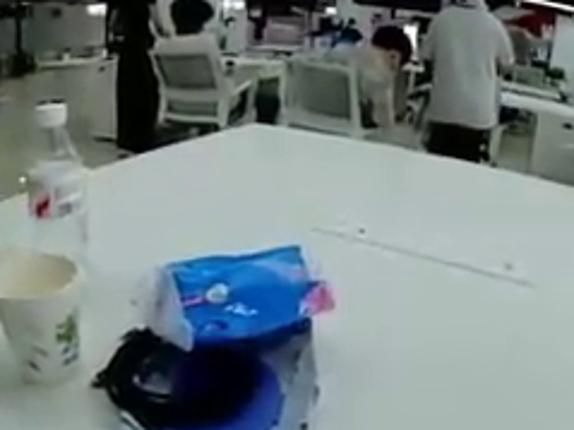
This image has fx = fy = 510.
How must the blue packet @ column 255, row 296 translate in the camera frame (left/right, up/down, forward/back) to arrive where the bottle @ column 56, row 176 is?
19.9 centimeters left, 11.2 centimeters up and 10.3 centimeters forward
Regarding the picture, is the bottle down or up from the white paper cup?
Up
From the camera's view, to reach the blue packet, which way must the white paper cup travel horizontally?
Right
